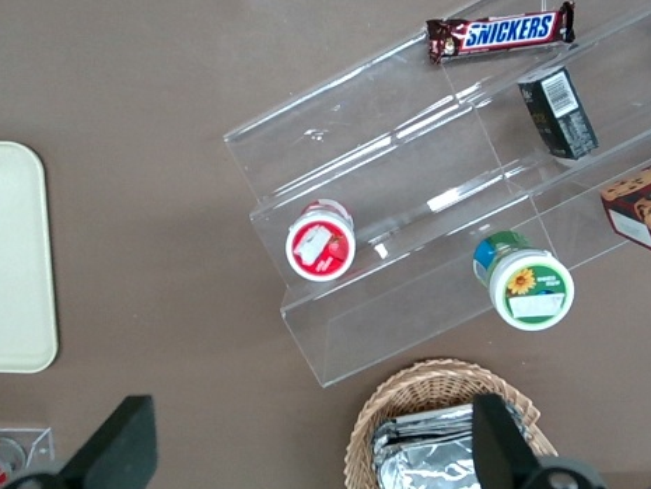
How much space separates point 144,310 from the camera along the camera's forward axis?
62.6cm

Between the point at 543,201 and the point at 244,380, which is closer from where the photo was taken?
the point at 543,201

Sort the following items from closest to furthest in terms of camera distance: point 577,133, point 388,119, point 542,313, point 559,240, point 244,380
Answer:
point 542,313, point 577,133, point 559,240, point 388,119, point 244,380

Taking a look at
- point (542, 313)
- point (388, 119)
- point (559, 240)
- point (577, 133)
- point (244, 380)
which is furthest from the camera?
point (244, 380)

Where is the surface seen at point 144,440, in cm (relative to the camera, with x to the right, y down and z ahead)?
(-4.3, 4.7, 13.9)

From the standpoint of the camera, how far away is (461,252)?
1.849 ft

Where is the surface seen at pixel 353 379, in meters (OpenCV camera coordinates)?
(0.032, 0.149, 0.629)

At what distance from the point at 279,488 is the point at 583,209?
1.501 feet

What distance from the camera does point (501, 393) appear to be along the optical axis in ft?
1.919

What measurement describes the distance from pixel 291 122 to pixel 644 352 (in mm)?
453

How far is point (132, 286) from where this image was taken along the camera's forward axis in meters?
0.620

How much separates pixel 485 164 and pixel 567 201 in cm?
8.9

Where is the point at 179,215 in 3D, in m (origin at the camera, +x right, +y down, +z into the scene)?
(-0.154, -0.032, 0.596)

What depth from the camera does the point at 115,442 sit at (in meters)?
0.124

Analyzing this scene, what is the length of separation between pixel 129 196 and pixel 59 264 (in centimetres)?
10.9

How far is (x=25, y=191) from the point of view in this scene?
23.65 inches

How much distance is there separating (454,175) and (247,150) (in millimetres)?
216

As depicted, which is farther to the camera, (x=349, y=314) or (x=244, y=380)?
(x=244, y=380)

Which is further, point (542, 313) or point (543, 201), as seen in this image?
point (543, 201)

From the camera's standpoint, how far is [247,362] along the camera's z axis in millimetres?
633

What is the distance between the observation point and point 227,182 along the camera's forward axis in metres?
0.585

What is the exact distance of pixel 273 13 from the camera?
0.541 meters

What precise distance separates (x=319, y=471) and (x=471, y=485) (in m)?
0.185
